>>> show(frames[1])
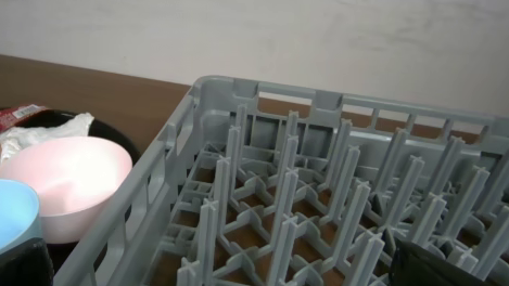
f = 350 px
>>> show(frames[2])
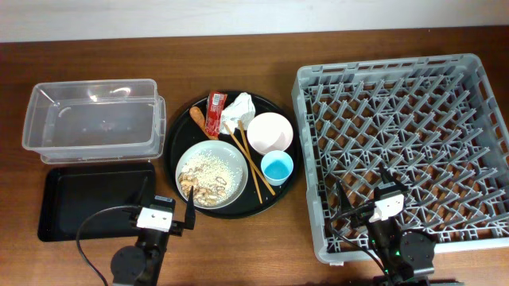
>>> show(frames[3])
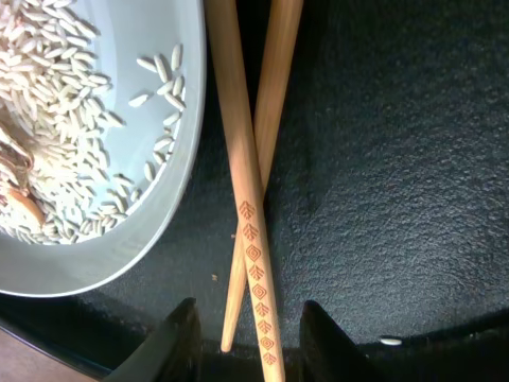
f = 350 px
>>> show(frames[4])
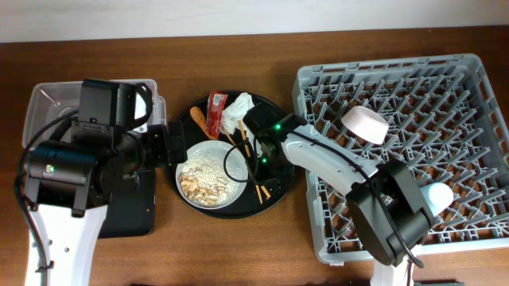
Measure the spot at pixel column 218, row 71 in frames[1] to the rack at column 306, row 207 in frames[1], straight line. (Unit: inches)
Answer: approx 13 inches
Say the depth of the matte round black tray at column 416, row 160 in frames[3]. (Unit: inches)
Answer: Around 4 inches.
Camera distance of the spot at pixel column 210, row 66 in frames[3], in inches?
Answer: Somewhere near 4 inches.
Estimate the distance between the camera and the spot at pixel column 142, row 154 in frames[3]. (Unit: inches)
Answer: Depth: 4 inches.
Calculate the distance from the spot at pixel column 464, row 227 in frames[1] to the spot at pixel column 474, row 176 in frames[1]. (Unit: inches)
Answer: Best guess: 3 inches.
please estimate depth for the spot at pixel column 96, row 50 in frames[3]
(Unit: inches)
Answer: Around 4 inches.
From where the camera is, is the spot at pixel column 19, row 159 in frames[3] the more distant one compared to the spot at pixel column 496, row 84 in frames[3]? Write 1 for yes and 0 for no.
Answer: 1
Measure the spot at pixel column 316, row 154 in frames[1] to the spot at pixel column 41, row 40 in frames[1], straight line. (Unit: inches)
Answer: Straight line: 22 inches.
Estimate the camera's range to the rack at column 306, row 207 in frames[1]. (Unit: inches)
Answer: Roughly 15 inches from the viewpoint.
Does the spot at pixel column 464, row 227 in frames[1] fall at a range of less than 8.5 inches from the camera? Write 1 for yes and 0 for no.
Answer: 0
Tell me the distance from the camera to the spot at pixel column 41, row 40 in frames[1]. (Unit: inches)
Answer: That's 25 inches.
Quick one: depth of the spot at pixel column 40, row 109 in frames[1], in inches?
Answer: Depth: 17 inches.
